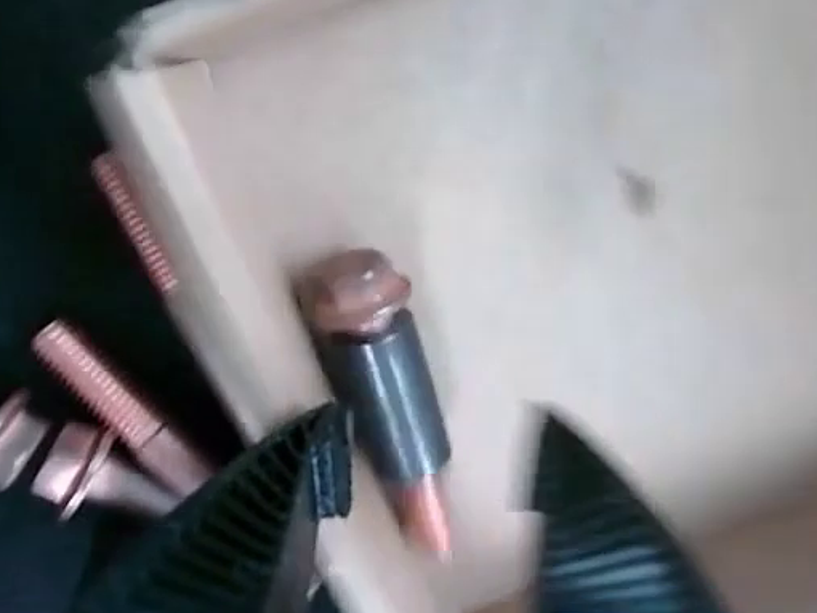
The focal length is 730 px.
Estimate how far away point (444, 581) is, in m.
0.196
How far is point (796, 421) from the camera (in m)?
0.206
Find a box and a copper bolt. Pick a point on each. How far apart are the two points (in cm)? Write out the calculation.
Box: at (625, 160), depth ≈ 17.0 cm
Copper bolt: at (154, 444), depth ≈ 16.3 cm
Difference in the image plane ≈ 12.5 cm
Depth difference = 17.0 - 16.3 = 0.7 cm
Straight-line distance = √(difference in the image plane² + depth difference²) = √(12.5² + 0.7²) = 12.5 cm
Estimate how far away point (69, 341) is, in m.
0.155
